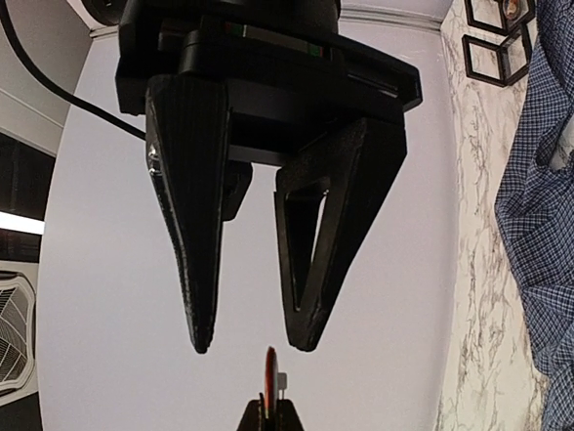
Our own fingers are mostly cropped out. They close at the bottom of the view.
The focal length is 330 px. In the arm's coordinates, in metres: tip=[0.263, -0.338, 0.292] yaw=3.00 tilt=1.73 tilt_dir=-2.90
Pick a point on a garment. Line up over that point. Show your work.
Garment: pixel (536, 194)
Where the gripper would land: right of the picture
Error right in the picture ≈ 0.253 m (measured in the arm's xy plane; from this camera angle, the point appears left of the landing spot)
Error up in the picture ≈ 0.071 m
Picture right, in the arm's axes = (cos(yaw), sin(yaw)) = (cos(3.00), sin(3.00)) = (-0.990, 0.141)
Picture up, in the arm's axes = (-sin(yaw), cos(yaw)) = (-0.141, -0.990)
Move = error right × picture right + error up × picture up = 0.253 × (-0.990, 0.141) + 0.071 × (-0.141, -0.990) = (-0.260, -0.035) m
New position = tip + move = (0.263, -0.338) + (-0.260, -0.035) = (0.003, -0.373) m
Length of the move = √((-0.260)² + (-0.035)²) = 0.262 m
Lined up before the move (within 0.02 m)? 0.262 ≥ 0.02, so no
